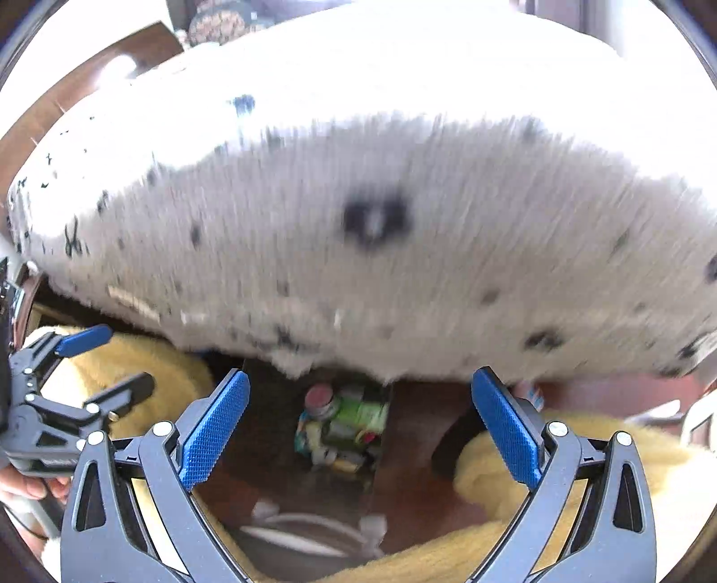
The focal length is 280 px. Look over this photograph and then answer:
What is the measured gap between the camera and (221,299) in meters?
0.171

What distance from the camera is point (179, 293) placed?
17.9cm

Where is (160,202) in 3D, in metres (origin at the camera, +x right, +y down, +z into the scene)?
(-0.121, -0.057, 0.130)

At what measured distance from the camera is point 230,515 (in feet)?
1.253

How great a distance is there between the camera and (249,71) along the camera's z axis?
136 mm

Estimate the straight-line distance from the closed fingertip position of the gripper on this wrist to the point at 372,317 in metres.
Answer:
0.031

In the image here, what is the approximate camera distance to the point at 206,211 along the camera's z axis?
0.124 metres

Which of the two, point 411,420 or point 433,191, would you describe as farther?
point 411,420

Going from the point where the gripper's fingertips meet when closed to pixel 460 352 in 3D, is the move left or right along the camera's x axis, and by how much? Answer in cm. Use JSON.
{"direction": "right", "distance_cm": 6.3}

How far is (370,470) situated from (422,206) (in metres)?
0.459

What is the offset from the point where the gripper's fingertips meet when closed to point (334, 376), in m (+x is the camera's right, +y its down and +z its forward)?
(-0.046, 0.115, 0.368)

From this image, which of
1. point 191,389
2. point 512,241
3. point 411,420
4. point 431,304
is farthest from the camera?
point 411,420

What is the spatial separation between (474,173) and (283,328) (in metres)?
0.151

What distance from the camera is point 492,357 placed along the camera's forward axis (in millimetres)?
162

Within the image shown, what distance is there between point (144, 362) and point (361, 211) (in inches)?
15.49

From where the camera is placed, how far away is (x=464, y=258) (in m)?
0.105

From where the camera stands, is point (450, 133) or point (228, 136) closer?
point (450, 133)

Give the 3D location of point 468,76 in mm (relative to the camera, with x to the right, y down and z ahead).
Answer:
(53, -104, 93)

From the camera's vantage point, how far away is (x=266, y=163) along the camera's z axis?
10.7cm

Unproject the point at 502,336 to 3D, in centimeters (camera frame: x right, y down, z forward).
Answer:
(8.1, 2.3, 13.9)

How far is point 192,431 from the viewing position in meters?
0.065

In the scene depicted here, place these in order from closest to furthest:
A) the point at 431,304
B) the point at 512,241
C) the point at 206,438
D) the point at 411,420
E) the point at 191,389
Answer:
the point at 206,438 < the point at 512,241 < the point at 431,304 < the point at 191,389 < the point at 411,420

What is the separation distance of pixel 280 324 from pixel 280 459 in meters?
0.398

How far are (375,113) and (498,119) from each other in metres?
0.050

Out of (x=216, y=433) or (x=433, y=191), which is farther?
(x=433, y=191)

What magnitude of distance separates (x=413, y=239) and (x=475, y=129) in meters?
0.051

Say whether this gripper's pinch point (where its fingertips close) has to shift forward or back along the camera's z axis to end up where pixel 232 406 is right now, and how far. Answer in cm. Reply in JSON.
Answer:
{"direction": "back", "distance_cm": 3.9}
